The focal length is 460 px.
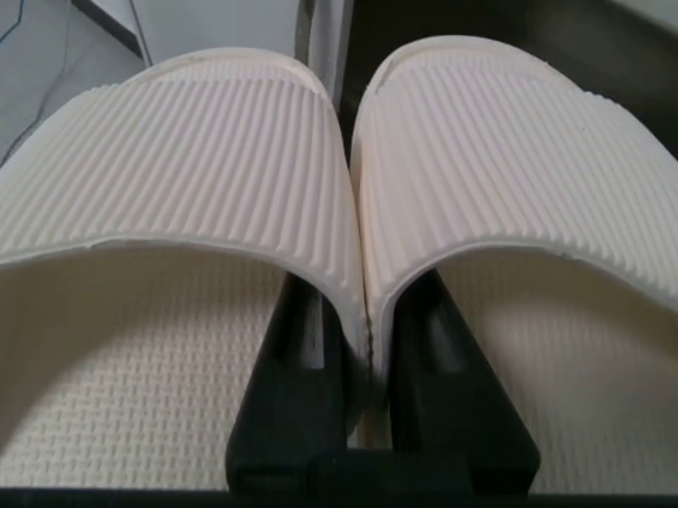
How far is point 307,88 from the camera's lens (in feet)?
0.584

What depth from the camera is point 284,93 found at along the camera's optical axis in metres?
0.169

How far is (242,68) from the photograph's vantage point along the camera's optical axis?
189mm

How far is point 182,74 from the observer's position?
17.9 cm

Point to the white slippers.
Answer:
(199, 212)

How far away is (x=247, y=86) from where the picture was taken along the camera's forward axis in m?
0.171

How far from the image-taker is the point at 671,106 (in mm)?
390

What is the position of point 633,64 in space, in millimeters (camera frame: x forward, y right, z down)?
(386, 244, -158)

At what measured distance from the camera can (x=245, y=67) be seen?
0.623ft

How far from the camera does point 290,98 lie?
167 mm
